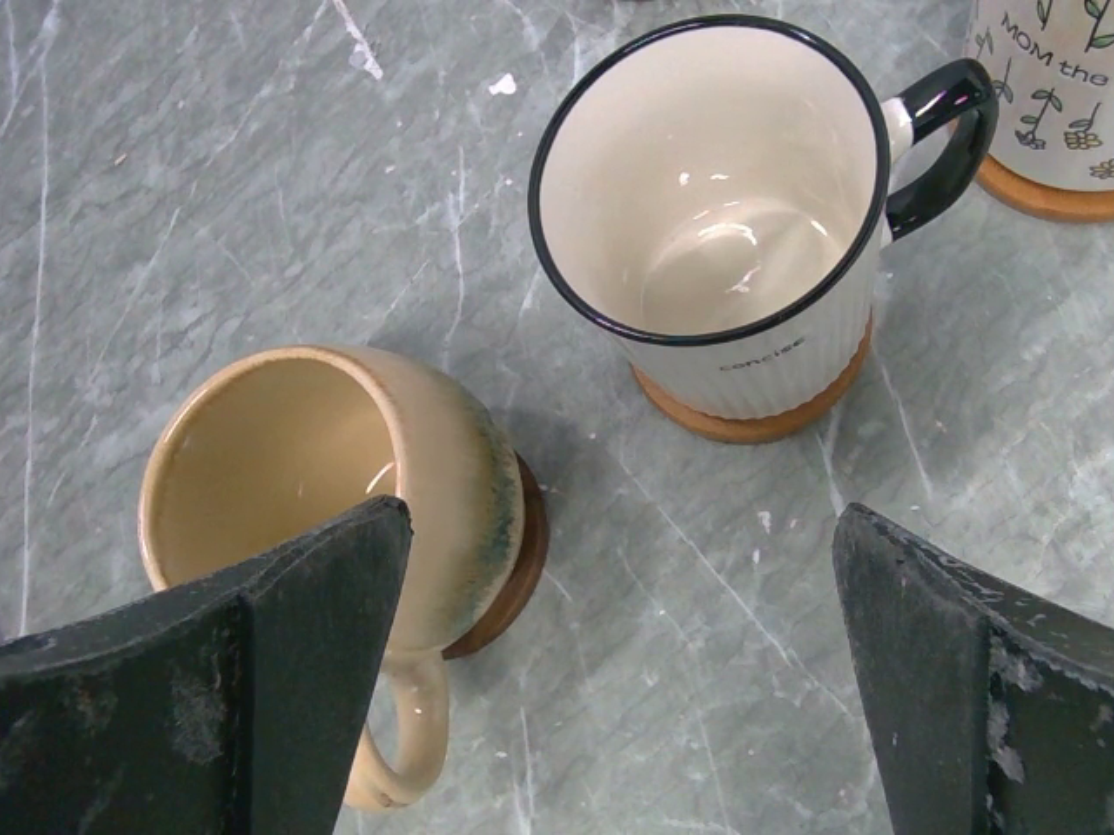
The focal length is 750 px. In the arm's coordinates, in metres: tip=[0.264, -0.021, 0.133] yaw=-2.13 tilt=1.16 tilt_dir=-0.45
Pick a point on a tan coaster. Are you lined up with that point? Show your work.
Tan coaster: pixel (1057, 204)
Spot straight below the gripper: (719, 558)
Gap right in the picture ≈ 0.120 m
Gap up in the picture ≈ 0.117 m
Picture right, in the arm's axes = (cos(yaw), sin(yaw)) = (cos(-2.13), sin(-2.13)) = (-0.531, -0.848)
Picture up, in the arm's axes = (-sin(yaw), cos(yaw)) = (0.848, -0.531)
Move = gap right × picture right + gap up × picture up = 0.120 × (-0.531, -0.848) + 0.117 × (0.848, -0.531) = (0.035, -0.164) m
Target = tip + move = (0.264, -0.021) + (0.035, -0.164) = (0.299, -0.185) m
Distance to move = √(0.035² + (-0.164)²) = 0.168 m
Lined up (within 0.02 m)? 0.168 ≥ 0.02, so no
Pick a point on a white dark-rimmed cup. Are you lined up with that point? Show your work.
White dark-rimmed cup: pixel (723, 140)
Spot straight below the gripper: (719, 558)
Gap right in the picture ≈ 0.016 m
Gap up in the picture ≈ 0.115 m
Picture right, in the arm's axes = (cos(yaw), sin(yaw)) = (cos(-2.13), sin(-2.13)) = (-0.531, -0.848)
Picture up, in the arm's axes = (-sin(yaw), cos(yaw)) = (0.848, -0.531)
Move = gap right × picture right + gap up × picture up = 0.016 × (-0.531, -0.848) + 0.115 × (0.848, -0.531) = (0.089, -0.075) m
Target = tip + move = (0.264, -0.021) + (0.089, -0.075) = (0.353, -0.096) m
Distance to move = √(0.089² + (-0.075)²) = 0.116 m
Lined up (within 0.02 m)? 0.116 ≥ 0.02, so no
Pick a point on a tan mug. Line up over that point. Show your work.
Tan mug: pixel (319, 427)
Spot straight below the gripper: (719, 558)
Gap right in the picture ≈ -0.126 m
Gap up in the picture ≈ 0.041 m
Picture right, in the arm's axes = (cos(yaw), sin(yaw)) = (cos(-2.13), sin(-2.13)) = (-0.531, -0.848)
Picture up, in the arm's axes = (-sin(yaw), cos(yaw)) = (0.848, -0.531)
Move = gap right × picture right + gap up × picture up = -0.126 × (-0.531, -0.848) + 0.041 × (0.848, -0.531) = (0.102, 0.085) m
Target = tip + move = (0.264, -0.021) + (0.102, 0.085) = (0.366, 0.064) m
Distance to move = √(0.102² + 0.085²) = 0.133 m
Lined up before the move (within 0.02 m)? 0.133 ≥ 0.02, so no
